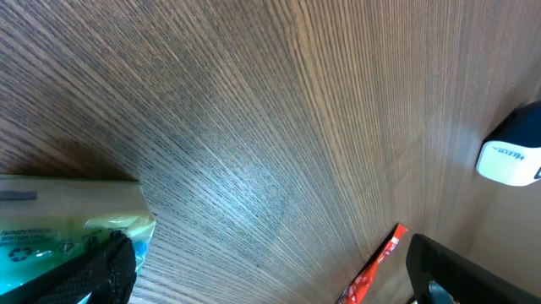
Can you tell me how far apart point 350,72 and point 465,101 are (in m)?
0.190

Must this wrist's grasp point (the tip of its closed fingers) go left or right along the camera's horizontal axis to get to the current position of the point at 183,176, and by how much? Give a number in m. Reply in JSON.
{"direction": "left", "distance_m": 0.038}

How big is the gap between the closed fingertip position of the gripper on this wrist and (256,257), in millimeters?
101

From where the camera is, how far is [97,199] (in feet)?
0.296

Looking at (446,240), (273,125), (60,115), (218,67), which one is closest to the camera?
(60,115)

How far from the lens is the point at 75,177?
97mm

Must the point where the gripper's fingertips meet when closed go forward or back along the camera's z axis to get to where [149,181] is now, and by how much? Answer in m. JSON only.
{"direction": "forward", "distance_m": 0.019}

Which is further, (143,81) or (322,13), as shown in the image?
(322,13)

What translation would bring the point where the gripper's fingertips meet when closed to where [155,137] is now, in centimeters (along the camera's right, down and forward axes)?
(-4.4, -4.0, 1.2)

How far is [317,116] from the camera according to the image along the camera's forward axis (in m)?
0.155

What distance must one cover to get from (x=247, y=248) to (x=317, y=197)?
0.060 meters

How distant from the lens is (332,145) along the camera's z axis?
17.6 centimetres

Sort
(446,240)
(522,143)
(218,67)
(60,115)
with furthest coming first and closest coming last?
(446,240) → (522,143) → (218,67) → (60,115)

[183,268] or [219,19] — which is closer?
[219,19]

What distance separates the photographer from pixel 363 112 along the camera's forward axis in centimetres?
17.9

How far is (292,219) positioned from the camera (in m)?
0.191

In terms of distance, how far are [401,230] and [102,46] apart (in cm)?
36.5

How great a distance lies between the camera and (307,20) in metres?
0.121

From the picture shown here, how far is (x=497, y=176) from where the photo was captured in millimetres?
394

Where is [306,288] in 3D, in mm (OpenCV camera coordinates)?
(34, 132, 265)

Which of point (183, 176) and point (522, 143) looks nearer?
point (183, 176)

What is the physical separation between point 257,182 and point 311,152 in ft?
0.129

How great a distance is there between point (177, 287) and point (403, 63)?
0.646 ft

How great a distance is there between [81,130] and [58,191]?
0.068 ft

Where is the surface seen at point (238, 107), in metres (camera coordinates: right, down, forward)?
(-0.014, -0.020, 0.122)

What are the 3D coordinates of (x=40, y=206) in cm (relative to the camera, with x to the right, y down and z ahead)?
(-6.7, 1.6, 7.9)

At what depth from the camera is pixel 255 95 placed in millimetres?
124
